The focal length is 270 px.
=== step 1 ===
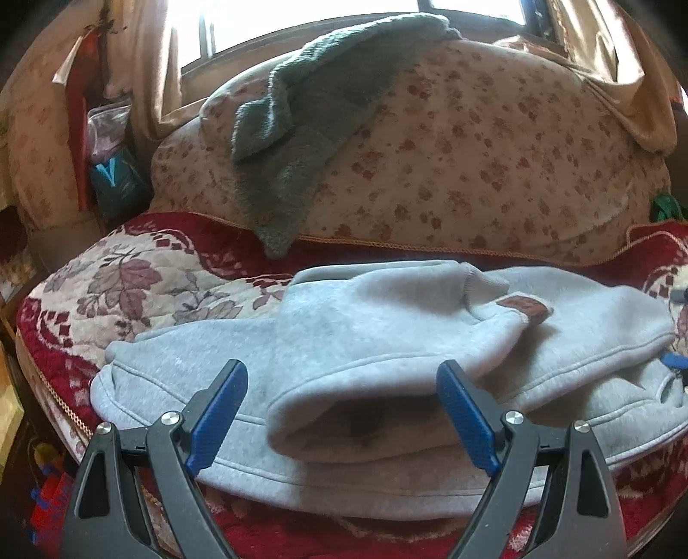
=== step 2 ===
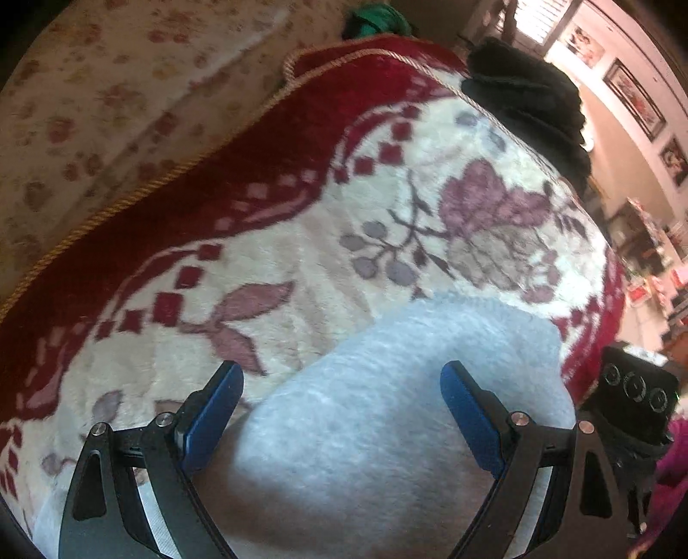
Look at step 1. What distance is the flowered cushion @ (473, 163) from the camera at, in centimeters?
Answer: 43.1
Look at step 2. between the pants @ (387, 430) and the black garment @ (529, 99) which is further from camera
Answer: black garment
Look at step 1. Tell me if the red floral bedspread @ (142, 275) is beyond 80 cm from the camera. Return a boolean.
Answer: False
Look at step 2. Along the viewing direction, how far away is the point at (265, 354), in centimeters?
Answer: 15.5
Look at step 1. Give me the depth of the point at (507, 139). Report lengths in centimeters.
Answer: 40.7
